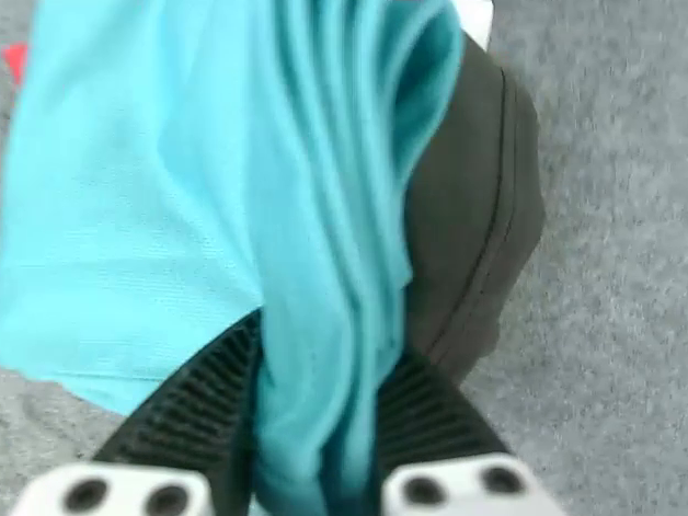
I'm trying to figure out if point (503, 471) or point (527, 88) is closer to the camera. Which?
Answer:
Point (503, 471)
What distance is point (635, 449) from the camera at? No need to be exact.
Answer:
28 centimetres
Are the camera and point (562, 104) separated by more than 40 centimetres? Yes or no?
Answer:
No
Range to point (631, 263)? No need to be exact.
Answer:
26 centimetres
Quick one: depth of point (683, 59)? No need to be exact.
Answer:
24 centimetres
Report the point-to-point distance between point (665, 438) and point (562, 104). No need to be exact.
Answer:
19 centimetres
what is distance of point (665, 438) to the camera
No need to be exact.
Answer:
28 centimetres
